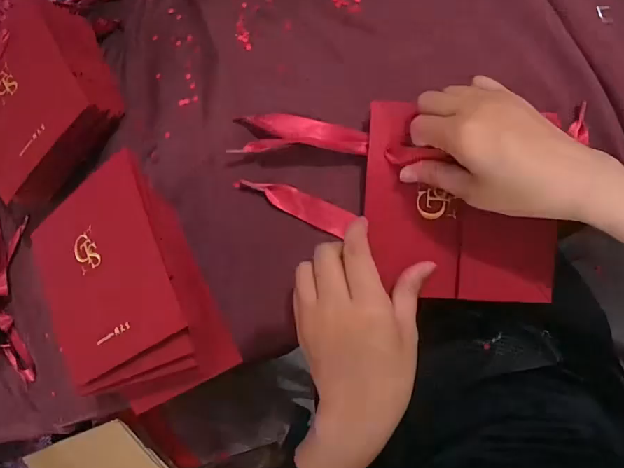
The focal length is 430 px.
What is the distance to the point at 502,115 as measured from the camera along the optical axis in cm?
23.0

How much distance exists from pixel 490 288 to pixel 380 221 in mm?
92

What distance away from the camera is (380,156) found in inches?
11.63

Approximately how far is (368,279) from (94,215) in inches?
8.54

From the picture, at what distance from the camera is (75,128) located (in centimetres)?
32.4

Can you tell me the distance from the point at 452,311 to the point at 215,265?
0.697 ft

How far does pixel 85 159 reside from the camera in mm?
351

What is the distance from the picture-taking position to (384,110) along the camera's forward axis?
0.957 feet

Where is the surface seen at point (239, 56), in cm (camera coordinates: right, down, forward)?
(-6.7, -14.8, 34.1)

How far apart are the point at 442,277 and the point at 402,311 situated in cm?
4.0

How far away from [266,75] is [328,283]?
178mm

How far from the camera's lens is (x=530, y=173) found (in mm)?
215

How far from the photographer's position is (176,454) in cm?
104.3

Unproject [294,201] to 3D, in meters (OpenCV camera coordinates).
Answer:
(-0.013, -0.024, 0.322)

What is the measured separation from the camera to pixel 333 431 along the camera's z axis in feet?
0.869

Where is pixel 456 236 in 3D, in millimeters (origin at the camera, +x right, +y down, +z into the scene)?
(101, 2, 290)

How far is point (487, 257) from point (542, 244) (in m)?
0.042

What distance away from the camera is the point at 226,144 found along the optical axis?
13.41 inches
